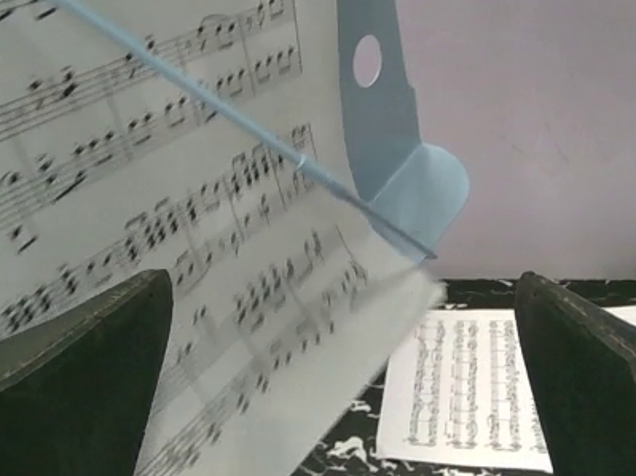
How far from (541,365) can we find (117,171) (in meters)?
0.110

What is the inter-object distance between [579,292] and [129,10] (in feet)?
2.453

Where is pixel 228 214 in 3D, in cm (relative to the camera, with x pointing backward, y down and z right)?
(-18.7, -0.7, -2.6)

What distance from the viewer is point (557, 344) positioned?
0.390ft

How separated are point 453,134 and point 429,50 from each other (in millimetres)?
109

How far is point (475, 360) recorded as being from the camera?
2.408 feet

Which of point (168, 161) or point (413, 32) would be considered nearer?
point (168, 161)

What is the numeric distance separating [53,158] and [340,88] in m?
0.113

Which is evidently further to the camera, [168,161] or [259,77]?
[259,77]

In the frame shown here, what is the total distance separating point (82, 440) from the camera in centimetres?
10.4

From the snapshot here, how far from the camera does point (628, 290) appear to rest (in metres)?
0.766

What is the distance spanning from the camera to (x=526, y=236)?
78.9 centimetres

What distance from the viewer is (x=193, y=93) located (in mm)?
170

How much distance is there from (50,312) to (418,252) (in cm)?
13.9

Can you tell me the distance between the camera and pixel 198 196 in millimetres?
178

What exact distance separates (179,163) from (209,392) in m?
0.066

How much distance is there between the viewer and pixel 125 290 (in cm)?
12.8

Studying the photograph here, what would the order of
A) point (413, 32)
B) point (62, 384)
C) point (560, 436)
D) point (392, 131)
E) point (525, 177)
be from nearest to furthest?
point (62, 384), point (560, 436), point (392, 131), point (413, 32), point (525, 177)

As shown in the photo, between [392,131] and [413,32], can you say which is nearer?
[392,131]

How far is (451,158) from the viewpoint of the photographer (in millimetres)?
282

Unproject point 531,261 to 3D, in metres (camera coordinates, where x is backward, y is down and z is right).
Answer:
(-0.816, 0.032, 0.283)

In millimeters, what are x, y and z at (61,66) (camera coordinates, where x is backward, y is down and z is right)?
(-139, -38, -57)

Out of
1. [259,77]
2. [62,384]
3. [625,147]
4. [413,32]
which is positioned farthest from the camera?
[625,147]
